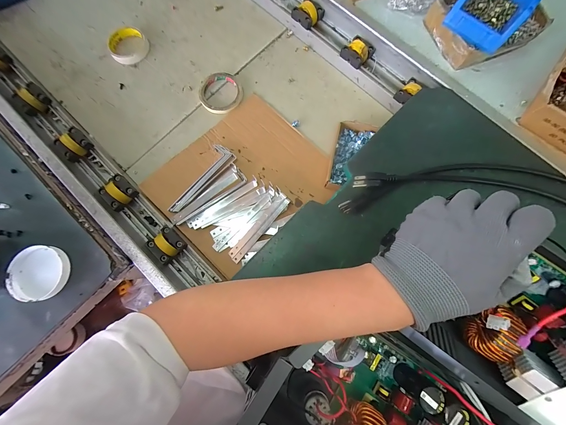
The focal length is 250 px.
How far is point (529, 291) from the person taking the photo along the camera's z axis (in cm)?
27.7

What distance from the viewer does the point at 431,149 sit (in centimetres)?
44.5

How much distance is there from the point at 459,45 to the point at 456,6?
62 millimetres

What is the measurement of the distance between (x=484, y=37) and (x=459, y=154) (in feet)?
0.67

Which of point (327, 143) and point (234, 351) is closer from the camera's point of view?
point (234, 351)

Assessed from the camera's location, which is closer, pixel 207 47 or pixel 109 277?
pixel 109 277

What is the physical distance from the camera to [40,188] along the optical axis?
44.2 cm

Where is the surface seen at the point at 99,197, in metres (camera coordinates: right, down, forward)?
(-0.340, -0.029, 0.458)

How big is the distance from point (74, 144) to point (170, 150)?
0.17 meters

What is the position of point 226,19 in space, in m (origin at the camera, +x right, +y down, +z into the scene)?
(-0.138, -0.471, 0.603)

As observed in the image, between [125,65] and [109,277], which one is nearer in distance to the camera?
[109,277]

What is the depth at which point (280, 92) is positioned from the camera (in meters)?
0.56

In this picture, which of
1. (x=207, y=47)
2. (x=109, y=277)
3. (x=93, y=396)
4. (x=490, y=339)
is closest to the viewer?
(x=93, y=396)

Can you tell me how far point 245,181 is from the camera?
0.52 metres

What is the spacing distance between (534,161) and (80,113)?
923 mm

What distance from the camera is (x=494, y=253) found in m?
0.18

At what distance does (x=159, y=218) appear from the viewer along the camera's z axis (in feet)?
1.56

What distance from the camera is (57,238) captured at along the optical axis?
42.5cm

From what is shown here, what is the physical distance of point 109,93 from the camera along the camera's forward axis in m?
0.56

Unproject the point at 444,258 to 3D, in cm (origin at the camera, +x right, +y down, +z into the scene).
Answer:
(12.6, 3.6, 19.3)

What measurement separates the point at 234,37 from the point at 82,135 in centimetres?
40.4

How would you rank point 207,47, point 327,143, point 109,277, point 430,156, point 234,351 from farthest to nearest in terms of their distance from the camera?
point 207,47, point 327,143, point 430,156, point 109,277, point 234,351

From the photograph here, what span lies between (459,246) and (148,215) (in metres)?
0.50
